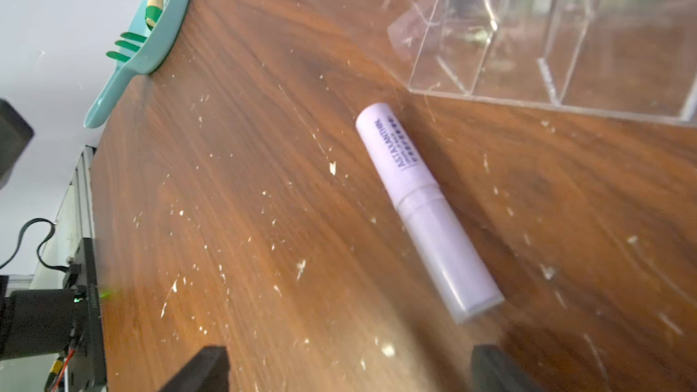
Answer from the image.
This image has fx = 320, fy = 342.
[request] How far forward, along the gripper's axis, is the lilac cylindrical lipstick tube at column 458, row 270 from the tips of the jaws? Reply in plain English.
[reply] 17 millimeters in the pointing direction.
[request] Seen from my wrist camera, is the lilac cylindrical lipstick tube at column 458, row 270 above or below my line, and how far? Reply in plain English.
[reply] Move 18 millimeters up.
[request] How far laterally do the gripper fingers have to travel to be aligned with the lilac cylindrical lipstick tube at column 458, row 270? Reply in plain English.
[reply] That's 39 millimeters right.
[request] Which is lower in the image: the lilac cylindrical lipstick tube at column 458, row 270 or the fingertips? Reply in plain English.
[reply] The fingertips are lower in the image.
